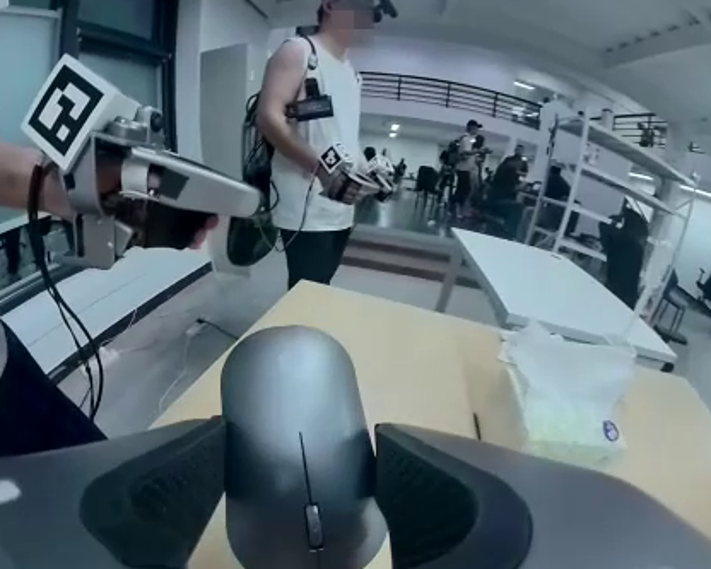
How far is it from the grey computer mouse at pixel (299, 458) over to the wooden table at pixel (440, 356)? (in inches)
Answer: 13.4
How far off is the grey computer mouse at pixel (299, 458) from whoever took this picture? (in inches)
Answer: 3.0
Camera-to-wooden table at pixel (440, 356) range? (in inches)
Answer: 14.9
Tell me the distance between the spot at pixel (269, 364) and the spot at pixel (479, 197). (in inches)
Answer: 176.2
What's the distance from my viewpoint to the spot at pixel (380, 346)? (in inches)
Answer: 14.9
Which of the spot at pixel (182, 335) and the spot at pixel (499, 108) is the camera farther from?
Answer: spot at pixel (499, 108)
